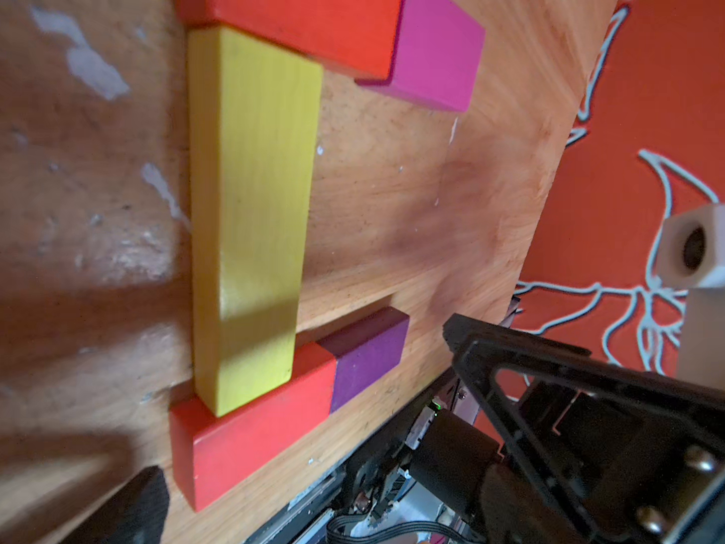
Query: Give me a length estimate for the long yellow block seen at (255, 86).
Result: About 8.7 cm
Query: What's the distance to the long yellow block seen at (255, 86) from the camera position?
Result: About 7.1 cm
Query: What does the long yellow block seen at (255, 86) measure across?
Result: About 3.0 cm
